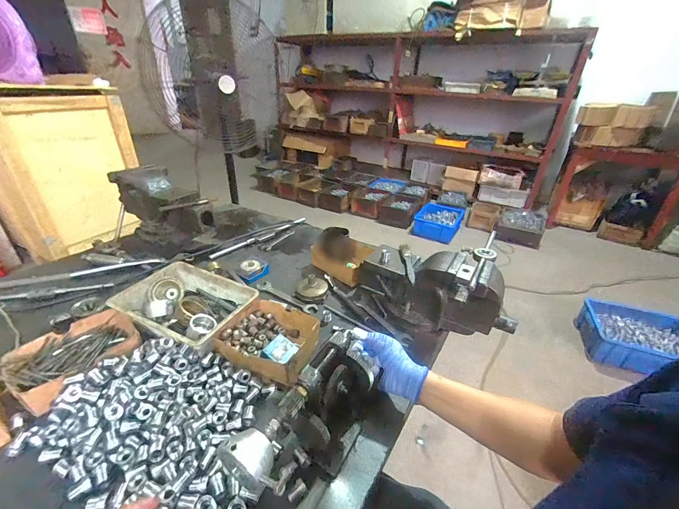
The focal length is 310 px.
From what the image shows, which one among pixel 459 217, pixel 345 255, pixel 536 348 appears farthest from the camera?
pixel 459 217

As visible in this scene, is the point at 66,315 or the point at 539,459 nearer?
the point at 539,459

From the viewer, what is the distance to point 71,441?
1.397 ft

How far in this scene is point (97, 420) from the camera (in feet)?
1.437

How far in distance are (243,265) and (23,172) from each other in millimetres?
1587

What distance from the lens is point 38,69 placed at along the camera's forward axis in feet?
4.916

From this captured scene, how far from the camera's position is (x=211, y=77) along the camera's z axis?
4.005ft

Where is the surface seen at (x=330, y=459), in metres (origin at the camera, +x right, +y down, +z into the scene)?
(-0.012, 0.286, 0.425)

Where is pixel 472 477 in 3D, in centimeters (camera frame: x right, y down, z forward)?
(40.9, 68.5, 93.9)

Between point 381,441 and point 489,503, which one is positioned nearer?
point 381,441

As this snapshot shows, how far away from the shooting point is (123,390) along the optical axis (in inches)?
18.23

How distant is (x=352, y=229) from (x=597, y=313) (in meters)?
1.874

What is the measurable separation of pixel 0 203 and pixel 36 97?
2.070ft

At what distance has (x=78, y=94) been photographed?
1.665 meters

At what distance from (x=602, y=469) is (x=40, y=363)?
0.739 metres

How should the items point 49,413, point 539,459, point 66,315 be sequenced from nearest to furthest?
1. point 539,459
2. point 49,413
3. point 66,315

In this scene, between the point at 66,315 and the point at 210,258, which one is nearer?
the point at 66,315

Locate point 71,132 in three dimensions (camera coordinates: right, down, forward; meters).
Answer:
(-1.440, -0.658, 1.644)

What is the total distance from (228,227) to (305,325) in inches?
25.81

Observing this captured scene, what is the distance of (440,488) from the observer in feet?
3.058

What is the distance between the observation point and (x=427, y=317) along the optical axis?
0.670 m

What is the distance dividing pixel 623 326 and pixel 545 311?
0.326 metres

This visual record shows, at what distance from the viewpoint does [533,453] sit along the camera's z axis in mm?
394
